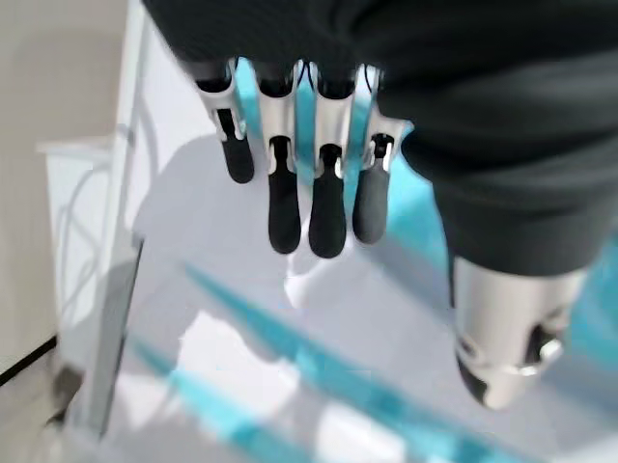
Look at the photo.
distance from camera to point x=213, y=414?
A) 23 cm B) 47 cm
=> A) 23 cm
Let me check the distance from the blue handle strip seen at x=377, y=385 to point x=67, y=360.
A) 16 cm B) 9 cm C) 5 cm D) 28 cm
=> D) 28 cm
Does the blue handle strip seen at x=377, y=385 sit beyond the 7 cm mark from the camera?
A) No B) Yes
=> B) Yes
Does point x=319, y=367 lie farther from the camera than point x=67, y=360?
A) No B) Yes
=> A) No
